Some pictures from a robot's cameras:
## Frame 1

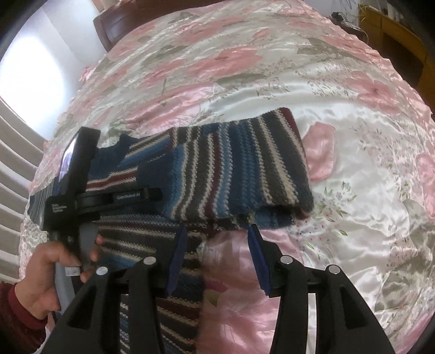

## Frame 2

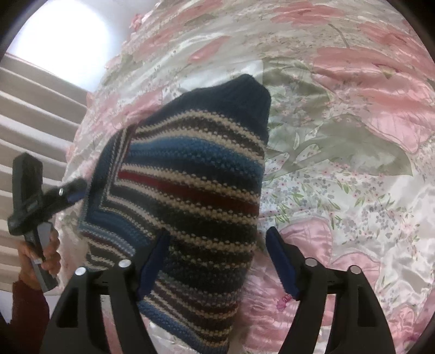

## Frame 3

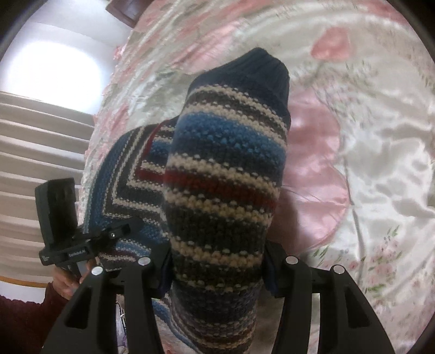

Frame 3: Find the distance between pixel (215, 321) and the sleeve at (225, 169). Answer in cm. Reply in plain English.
Looks like 9.0 cm.
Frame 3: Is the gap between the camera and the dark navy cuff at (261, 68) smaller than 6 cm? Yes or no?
No.
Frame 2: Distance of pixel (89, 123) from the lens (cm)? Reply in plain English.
I'd estimate 45.0 cm.
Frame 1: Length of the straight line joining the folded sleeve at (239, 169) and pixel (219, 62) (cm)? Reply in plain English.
Close to 35.3 cm.
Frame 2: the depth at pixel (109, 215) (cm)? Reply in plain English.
About 19.6 cm from the camera.
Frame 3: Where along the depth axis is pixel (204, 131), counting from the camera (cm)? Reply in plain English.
8.2 cm or so.
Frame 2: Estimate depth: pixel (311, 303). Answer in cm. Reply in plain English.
Roughly 4.6 cm.
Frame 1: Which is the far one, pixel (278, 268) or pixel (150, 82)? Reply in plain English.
Pixel (150, 82) is more distant.
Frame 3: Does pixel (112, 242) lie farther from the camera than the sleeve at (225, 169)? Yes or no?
Yes.
